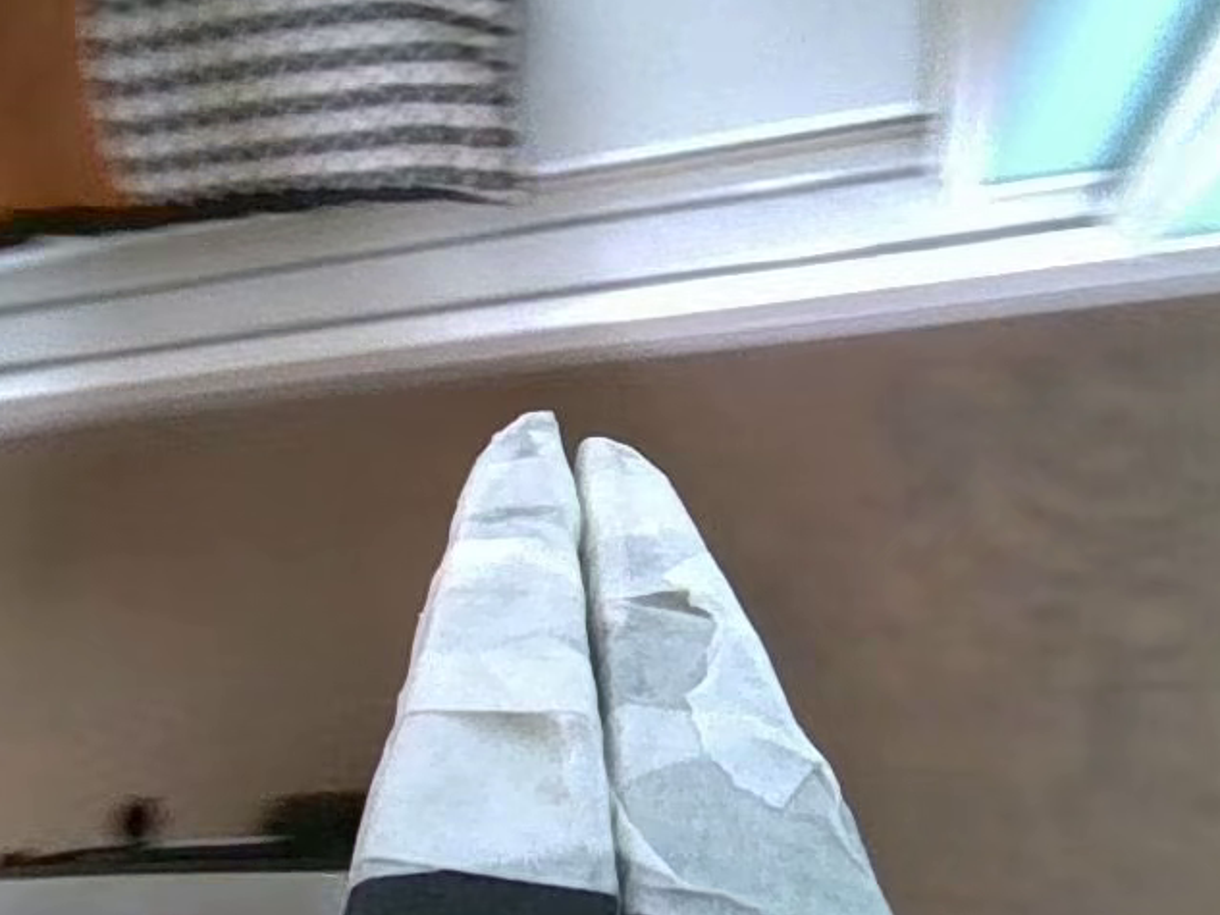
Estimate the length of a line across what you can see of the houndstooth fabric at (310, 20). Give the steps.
Physical size: about 23.9 cm
Edge pixels: (81, 20), (515, 20)
Size in the image = 515 - 81 = 434 px
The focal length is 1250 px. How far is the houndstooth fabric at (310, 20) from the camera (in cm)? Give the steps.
Depth = focal length * physical size / size in the image = 1250 * 23.9 / 434 = 68.8 cm
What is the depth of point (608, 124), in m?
0.709
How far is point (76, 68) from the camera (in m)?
0.689
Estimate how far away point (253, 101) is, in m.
0.668
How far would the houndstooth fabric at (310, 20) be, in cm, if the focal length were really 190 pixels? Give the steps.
Depth = focal length * physical size / size in the image = 190 * 23.9 / 434 = 10.5 cm
